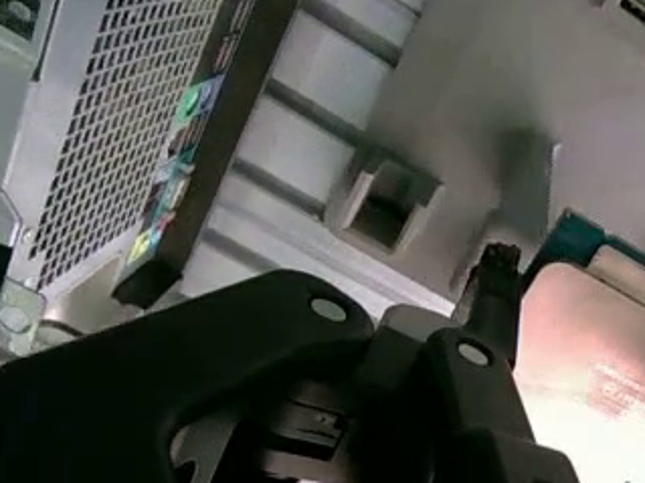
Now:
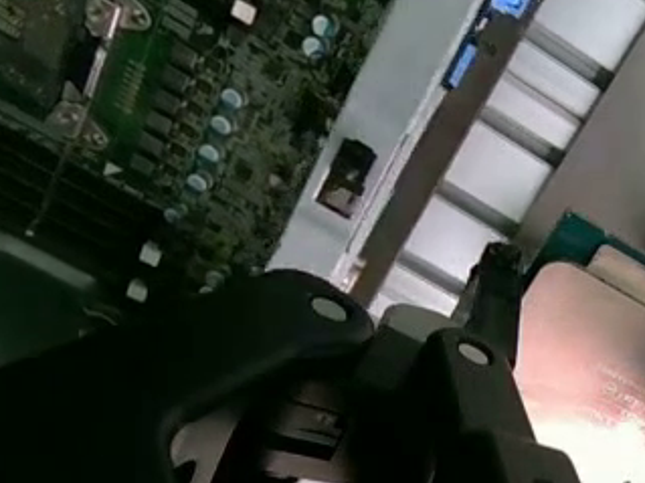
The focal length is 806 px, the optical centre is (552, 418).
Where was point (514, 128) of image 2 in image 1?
[344, 21]
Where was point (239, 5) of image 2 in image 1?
out of view
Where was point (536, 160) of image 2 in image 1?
[372, 58]
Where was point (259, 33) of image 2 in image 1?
out of view
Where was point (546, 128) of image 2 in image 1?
[379, 22]
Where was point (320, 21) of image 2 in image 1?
out of view
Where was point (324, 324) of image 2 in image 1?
on the gripper
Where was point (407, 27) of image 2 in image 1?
out of view
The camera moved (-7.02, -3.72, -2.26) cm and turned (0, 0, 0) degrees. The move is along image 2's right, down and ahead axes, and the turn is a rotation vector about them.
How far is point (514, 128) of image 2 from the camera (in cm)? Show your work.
Same point in image 1: (344, 21)
Lens distortion: small
Without the rotation = (344, 21) rotated by (0, 0, 0) degrees = (344, 21)
Parallax in x = 344 - 514 = -170 px
Pixels from centre = 344 - 552 = -208 px
Depth = (focal length * move right - pixels from centre * move ahead) / parallax = (806 * (-7.02) - (-208) * (-2.26)) / (-170) = (-5658.12 - 470.08) / (-170) = -6128.2 / (-170) = 36.0 cm
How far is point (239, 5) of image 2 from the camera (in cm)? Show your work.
Same point in image 1: out of view, so can't triangulate
Depth by eye ~ 29.8 cm
